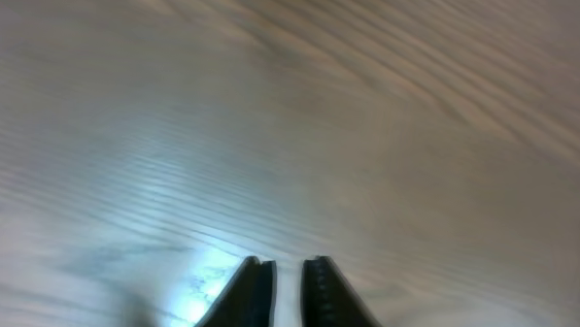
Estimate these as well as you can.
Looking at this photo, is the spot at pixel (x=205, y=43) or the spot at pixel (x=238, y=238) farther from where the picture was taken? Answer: The spot at pixel (x=238, y=238).
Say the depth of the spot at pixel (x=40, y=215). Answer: Approx. 267 mm.
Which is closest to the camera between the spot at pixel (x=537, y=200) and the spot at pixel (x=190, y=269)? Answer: The spot at pixel (x=190, y=269).
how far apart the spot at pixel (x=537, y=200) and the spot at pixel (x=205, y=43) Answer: Approx. 372 mm.
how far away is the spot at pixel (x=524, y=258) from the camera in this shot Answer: Approx. 372 mm.
